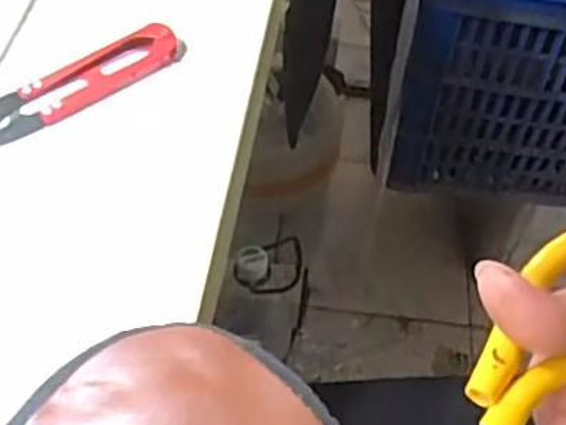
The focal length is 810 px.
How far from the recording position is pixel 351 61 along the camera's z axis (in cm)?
156.1

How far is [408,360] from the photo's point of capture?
3.814 feet

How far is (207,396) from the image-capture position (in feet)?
0.844

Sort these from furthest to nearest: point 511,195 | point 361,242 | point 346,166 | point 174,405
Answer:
point 346,166, point 361,242, point 511,195, point 174,405

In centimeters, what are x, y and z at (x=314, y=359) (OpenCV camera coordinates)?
(4.5, 20.7, 114.5)

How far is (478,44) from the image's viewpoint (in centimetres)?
76.0

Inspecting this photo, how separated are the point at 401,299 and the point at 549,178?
1.252 ft

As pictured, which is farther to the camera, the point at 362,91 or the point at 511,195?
the point at 362,91

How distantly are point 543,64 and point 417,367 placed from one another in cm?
54.7

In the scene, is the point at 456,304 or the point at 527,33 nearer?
the point at 527,33

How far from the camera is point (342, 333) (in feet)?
3.822

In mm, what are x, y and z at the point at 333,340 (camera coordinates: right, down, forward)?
(73, 183, 1158)

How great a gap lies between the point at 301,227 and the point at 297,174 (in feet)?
0.393

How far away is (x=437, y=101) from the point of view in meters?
0.824

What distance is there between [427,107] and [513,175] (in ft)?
0.510

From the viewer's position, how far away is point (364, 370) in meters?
1.155

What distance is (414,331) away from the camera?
46.34 inches

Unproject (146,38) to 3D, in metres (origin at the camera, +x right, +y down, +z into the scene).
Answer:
(-0.059, -0.076, 0.357)

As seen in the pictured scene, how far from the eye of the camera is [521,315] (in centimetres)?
22.7

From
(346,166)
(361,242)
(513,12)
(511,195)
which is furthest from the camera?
(346,166)

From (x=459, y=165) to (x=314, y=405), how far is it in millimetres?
692

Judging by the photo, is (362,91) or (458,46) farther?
(362,91)

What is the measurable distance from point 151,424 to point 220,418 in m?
0.021
